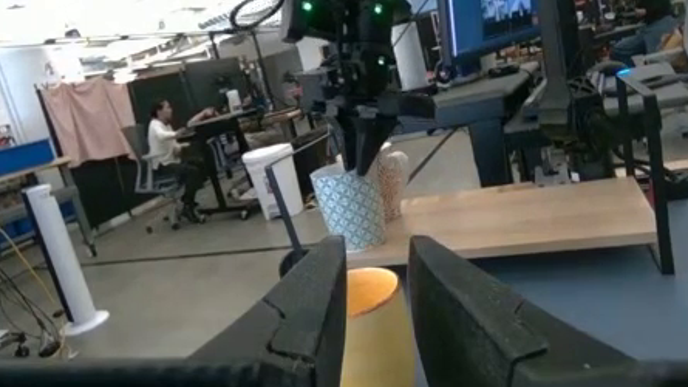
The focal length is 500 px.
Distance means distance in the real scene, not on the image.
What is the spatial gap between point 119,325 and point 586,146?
2.389 metres

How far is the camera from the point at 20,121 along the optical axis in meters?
4.159

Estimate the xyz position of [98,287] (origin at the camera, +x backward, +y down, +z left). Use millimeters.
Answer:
(-3089, 579, 1527)

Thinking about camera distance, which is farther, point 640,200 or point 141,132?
point 141,132

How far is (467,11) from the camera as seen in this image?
2.276ft

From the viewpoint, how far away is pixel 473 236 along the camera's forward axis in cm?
58.4

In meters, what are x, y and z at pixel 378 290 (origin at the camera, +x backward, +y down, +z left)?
(-0.413, 0.078, -0.027)

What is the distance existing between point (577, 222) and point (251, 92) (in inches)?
160.69

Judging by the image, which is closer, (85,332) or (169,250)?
(85,332)

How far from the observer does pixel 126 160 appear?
13.220ft

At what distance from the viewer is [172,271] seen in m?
3.018

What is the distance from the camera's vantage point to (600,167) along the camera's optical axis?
2.231 feet

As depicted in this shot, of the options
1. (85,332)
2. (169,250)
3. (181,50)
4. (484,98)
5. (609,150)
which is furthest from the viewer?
(181,50)

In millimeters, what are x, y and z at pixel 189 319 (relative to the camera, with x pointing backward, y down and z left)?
(-2290, 572, 706)

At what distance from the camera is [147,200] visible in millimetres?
4279

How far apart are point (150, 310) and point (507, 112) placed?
2.248 metres

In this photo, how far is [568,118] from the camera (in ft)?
2.132

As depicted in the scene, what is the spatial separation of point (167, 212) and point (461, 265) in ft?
15.434

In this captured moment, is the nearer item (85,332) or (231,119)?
(85,332)

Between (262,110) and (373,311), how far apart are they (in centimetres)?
383.8

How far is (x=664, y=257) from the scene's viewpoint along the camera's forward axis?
0.475m

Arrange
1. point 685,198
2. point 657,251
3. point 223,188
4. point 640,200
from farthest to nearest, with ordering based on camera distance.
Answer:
point 223,188 → point 685,198 → point 640,200 → point 657,251
